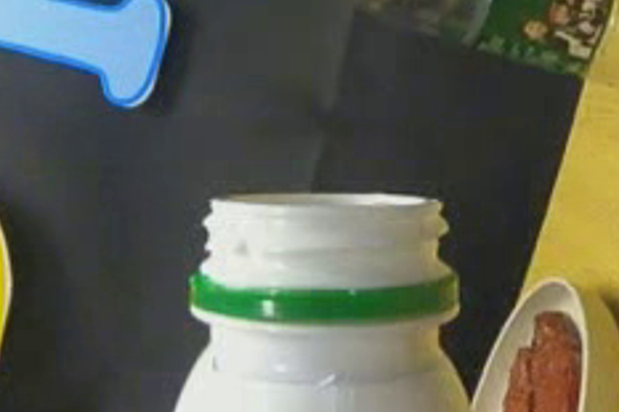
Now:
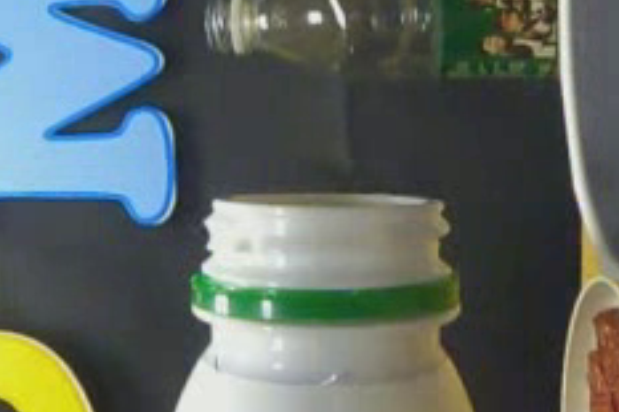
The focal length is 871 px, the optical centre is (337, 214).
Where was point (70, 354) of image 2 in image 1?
[5, 211]
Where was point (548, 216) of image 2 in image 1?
[511, 193]
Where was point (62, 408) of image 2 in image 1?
out of view
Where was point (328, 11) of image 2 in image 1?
out of view
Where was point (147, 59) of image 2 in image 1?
out of view
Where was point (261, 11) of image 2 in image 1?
out of view
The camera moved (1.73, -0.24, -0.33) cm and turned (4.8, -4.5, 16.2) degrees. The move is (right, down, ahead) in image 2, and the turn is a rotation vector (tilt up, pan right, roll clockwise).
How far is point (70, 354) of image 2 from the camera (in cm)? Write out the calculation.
In image 1: (5, 211)
Lens distortion: too large to triangulate
Depth by eye ≈ 77.2 cm
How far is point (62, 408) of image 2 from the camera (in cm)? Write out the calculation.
In image 1: out of view, so can't triangulate
Depth by eye ≈ 77.0 cm
